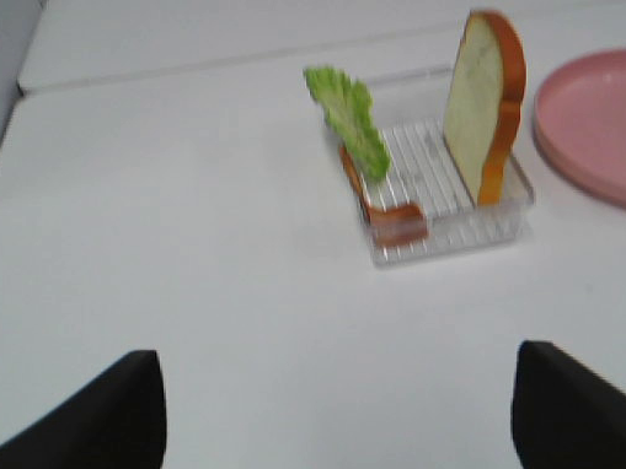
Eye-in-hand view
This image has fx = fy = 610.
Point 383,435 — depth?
I'd say 39.0 cm.

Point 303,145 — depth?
I'd say 59.9 cm.

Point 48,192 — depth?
I'd say 58.9 cm.

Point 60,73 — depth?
I'd say 73.3 cm.

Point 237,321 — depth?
I'd say 46.3 cm.

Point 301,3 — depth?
I'd say 80.3 cm.

